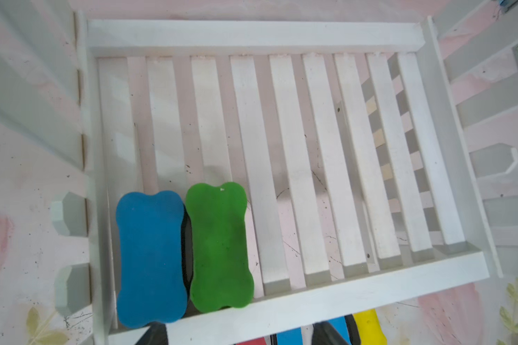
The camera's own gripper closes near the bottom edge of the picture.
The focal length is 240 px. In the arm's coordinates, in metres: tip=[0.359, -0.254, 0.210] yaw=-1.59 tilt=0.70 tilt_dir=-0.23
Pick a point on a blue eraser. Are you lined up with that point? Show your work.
Blue eraser: pixel (152, 298)
Where the gripper would land, going straight down: (226, 309)
Error right in the image ≈ -0.042 m
Error up in the image ≈ 0.009 m
Image right, in the arm's axes = (cos(yaw), sin(yaw)) = (cos(-1.59), sin(-1.59)) = (-0.019, -1.000)
Image up, in the arm's axes = (-sin(yaw), cos(yaw)) = (1.000, -0.019)
Move = error right × image right + error up × image up = -0.042 × (-0.019, -1.000) + 0.009 × (1.000, -0.019) = (0.010, 0.042) m
Goal = tip + move = (0.359, -0.254) + (0.010, 0.042) = (0.369, -0.212) m
Distance to move = √(0.010² + 0.042²) = 0.043 m
Lined up (within 0.02 m)? 0.043 ≥ 0.02, so no
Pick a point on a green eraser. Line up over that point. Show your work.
Green eraser: pixel (222, 285)
Where the gripper would land, going straight down: (226, 309)
Error right in the image ≈ -0.003 m
Error up in the image ≈ 0.015 m
Image right, in the arm's axes = (cos(yaw), sin(yaw)) = (cos(-1.59), sin(-1.59)) = (-0.019, -1.000)
Image up, in the arm's axes = (-sin(yaw), cos(yaw)) = (1.000, -0.019)
Move = error right × image right + error up × image up = -0.003 × (-0.019, -1.000) + 0.015 × (1.000, -0.019) = (0.015, 0.003) m
Goal = tip + move = (0.359, -0.254) + (0.015, 0.003) = (0.374, -0.251) m
Distance to move = √(0.015² + 0.003²) = 0.015 m
Lined up to begin with (within 0.02 m)? 0.015 < 0.02, so yes
